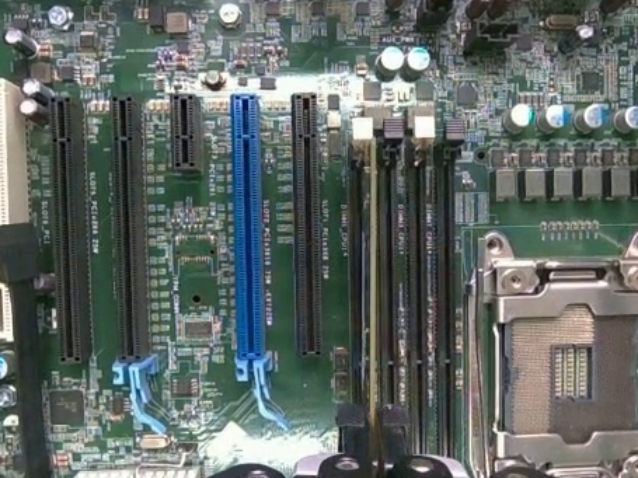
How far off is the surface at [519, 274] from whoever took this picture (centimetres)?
It's about 19.6cm away.
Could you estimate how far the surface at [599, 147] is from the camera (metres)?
It's about 0.200m away.
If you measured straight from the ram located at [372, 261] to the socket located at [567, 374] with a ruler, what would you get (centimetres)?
Looks like 8.4cm.
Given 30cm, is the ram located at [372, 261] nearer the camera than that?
Yes.
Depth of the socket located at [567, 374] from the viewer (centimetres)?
Approximately 19.8cm.
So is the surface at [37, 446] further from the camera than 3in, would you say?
Yes.
